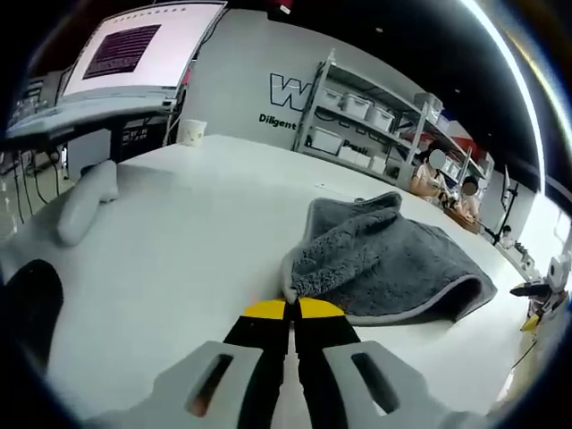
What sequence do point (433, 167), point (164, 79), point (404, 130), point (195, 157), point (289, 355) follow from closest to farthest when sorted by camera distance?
1. point (289, 355)
2. point (164, 79)
3. point (195, 157)
4. point (433, 167)
5. point (404, 130)

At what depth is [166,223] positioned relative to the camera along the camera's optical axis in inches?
6.91

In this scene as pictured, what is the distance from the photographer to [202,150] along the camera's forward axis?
0.51 meters

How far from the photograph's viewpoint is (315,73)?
2151 mm

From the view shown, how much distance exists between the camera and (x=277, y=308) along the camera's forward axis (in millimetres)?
92

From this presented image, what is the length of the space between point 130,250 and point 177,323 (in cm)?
8.5

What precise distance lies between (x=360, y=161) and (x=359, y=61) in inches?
64.68

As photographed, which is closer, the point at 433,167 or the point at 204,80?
the point at 433,167

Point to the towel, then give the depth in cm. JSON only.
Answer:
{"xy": [380, 259], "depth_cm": 18.0}

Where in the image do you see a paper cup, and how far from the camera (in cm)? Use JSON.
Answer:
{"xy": [190, 131], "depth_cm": 50.2}

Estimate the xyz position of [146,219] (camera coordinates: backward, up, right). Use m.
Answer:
(-0.167, -0.006, -0.161)

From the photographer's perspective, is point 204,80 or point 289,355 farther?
point 204,80

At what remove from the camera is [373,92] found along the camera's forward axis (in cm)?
210.0

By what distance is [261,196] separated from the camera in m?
0.32

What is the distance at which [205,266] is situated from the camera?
14.8 cm

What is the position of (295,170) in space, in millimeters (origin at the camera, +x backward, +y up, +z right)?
(-583, 137, 17)

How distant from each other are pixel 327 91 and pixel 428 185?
1.56 metres

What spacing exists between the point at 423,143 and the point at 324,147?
6.788 feet

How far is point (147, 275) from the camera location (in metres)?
0.11
